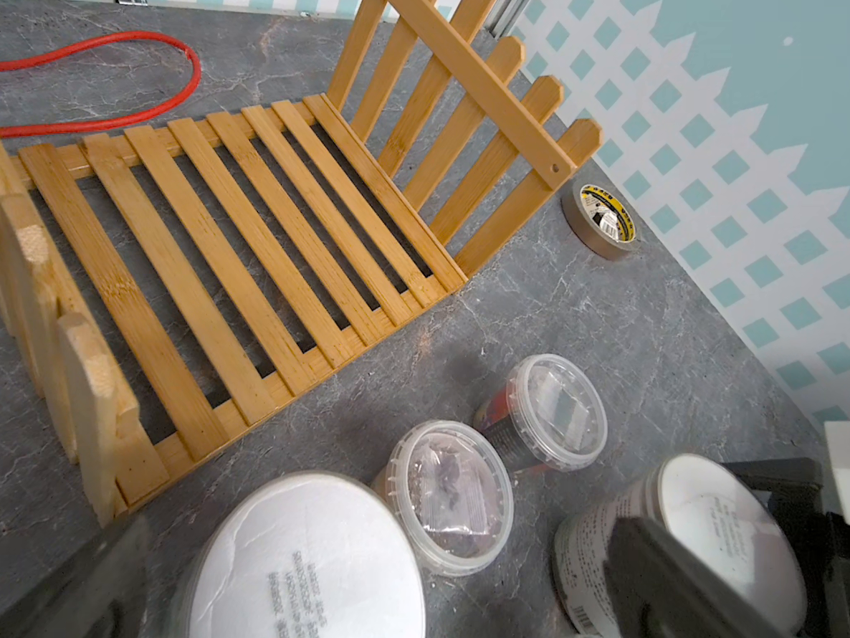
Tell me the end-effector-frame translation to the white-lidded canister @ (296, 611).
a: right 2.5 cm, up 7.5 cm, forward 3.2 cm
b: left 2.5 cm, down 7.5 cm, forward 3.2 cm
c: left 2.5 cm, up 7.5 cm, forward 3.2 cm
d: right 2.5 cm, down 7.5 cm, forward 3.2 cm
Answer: b
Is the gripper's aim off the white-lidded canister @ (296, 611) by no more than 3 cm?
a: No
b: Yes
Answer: a
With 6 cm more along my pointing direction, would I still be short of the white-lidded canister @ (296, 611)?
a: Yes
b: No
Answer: b
